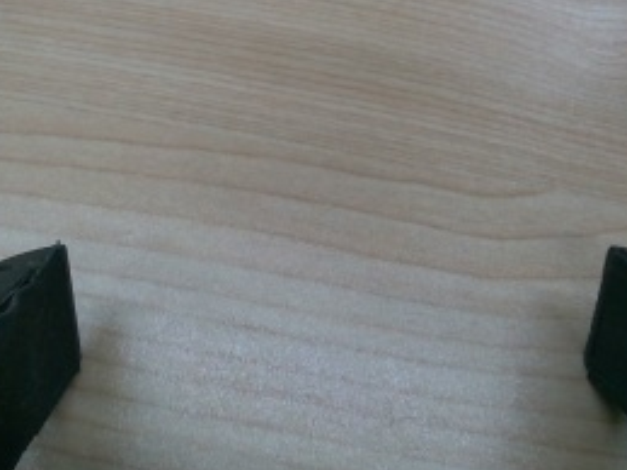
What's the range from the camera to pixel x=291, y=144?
118 millimeters
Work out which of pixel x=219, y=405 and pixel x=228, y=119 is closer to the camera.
Pixel x=219, y=405
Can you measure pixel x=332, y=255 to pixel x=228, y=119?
41 millimeters
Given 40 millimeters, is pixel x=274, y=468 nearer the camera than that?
Nope
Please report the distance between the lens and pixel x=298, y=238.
107 millimeters
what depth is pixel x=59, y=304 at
76 millimeters
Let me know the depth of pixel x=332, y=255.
106 millimeters
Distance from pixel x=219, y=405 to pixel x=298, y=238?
36 millimeters
